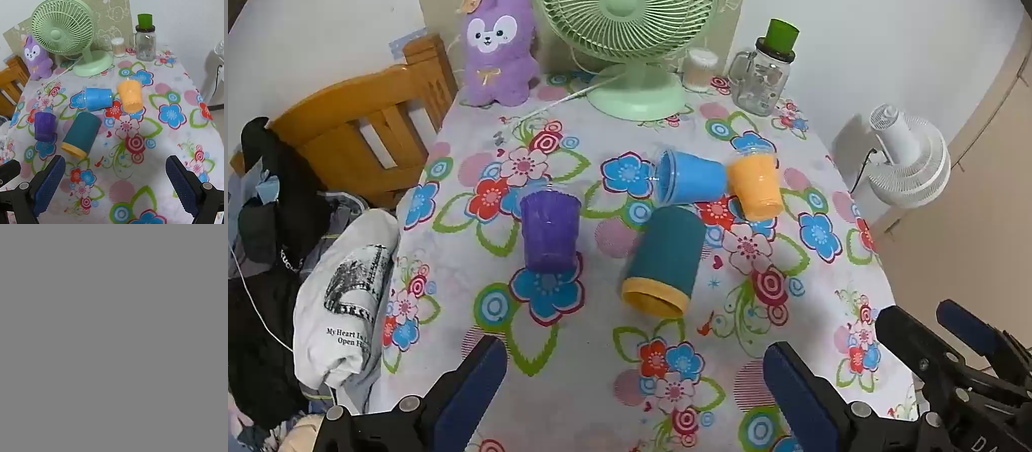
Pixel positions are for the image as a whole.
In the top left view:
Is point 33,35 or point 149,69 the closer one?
point 33,35

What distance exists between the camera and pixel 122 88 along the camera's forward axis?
0.369m

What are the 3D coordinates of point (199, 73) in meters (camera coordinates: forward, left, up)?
(0.731, -0.554, 0.257)

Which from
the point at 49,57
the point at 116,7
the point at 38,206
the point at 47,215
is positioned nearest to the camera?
the point at 38,206

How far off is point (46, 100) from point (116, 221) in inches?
18.10

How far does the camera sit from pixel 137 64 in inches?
20.27

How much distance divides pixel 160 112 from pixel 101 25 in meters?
0.440

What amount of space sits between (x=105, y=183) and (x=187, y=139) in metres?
0.228

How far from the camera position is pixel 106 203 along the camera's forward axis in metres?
0.258

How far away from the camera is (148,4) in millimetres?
438

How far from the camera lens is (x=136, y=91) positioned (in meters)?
0.355

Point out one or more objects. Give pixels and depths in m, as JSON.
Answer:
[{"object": "purple cup", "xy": [45, 126], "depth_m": 0.351}, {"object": "light blue cup", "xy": [99, 99], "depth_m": 0.370}, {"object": "orange cup", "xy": [131, 95], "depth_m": 0.351}]

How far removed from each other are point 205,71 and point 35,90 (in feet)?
3.175

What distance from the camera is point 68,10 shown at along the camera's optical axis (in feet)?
0.906

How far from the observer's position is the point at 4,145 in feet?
1.319

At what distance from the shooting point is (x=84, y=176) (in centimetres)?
30.3

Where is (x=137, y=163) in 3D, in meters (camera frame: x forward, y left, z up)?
(0.301, -0.059, -0.118)

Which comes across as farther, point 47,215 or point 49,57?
point 49,57
